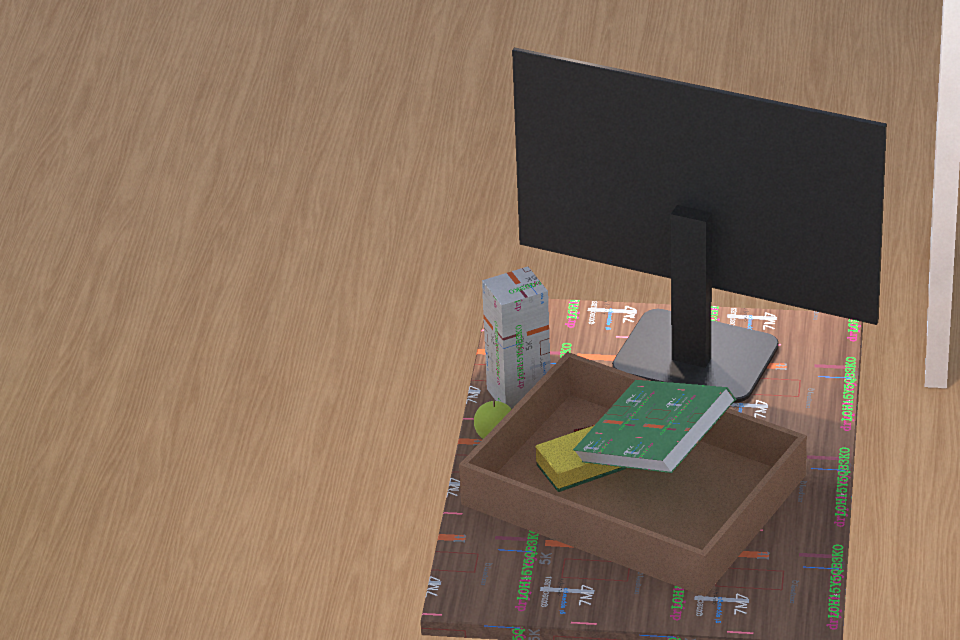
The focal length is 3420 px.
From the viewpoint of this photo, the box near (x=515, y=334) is 5.0 metres away.
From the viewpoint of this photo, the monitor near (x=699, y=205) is 5.0 metres away.
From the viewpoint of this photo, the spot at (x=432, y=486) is 6.3 metres away.
